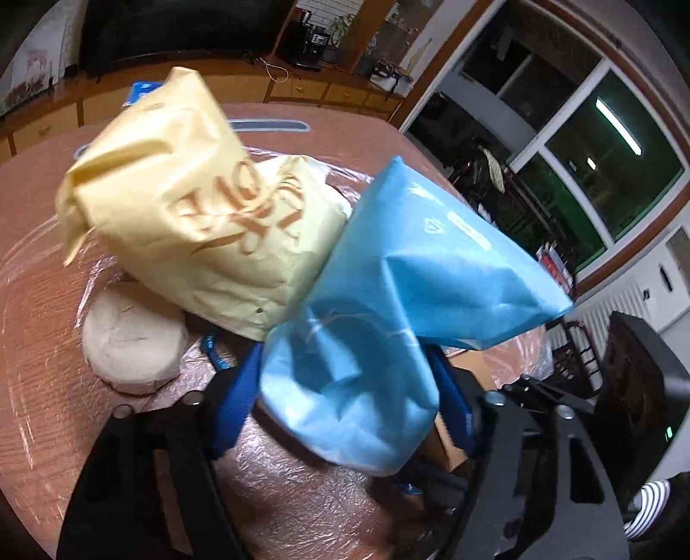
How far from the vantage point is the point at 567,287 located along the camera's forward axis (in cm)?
115.9

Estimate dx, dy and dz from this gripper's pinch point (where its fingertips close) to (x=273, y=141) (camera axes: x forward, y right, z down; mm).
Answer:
(95, -67, -171)

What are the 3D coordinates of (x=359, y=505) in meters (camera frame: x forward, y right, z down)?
(0.104, 0.009, 0.119)

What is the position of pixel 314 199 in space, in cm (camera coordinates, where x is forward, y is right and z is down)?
(9.3, -1.0, -3.0)

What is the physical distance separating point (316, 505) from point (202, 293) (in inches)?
4.52

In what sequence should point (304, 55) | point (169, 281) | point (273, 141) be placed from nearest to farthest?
1. point (169, 281)
2. point (273, 141)
3. point (304, 55)

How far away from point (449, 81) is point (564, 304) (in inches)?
158.32

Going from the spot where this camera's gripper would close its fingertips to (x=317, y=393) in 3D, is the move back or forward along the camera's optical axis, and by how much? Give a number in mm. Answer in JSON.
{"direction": "back", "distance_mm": 42}

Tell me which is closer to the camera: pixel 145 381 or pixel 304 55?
pixel 145 381

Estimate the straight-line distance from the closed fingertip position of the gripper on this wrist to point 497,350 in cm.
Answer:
16.4

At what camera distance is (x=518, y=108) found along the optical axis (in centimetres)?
226.4

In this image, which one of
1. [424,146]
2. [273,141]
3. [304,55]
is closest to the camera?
[273,141]

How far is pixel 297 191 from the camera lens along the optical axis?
0.281 ft

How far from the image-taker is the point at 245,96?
1.200 m

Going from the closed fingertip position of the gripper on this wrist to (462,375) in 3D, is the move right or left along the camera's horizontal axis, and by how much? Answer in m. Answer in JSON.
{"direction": "right", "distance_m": 0.043}

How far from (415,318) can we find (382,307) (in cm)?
1.5

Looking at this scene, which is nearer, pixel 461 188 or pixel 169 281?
pixel 169 281

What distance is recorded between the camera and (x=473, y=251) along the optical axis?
7.5 centimetres

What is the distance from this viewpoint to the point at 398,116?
2.174 m

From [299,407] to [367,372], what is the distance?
2.9cm

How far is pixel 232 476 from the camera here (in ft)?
0.293

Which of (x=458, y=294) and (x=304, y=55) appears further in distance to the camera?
(x=304, y=55)

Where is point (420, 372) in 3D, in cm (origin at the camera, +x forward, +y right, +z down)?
(7.5, 2.3, 2.8)

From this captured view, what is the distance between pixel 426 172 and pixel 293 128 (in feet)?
0.648

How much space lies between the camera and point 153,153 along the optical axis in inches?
1.95

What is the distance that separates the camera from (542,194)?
5.362ft

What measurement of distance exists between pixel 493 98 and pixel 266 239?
387.6 centimetres
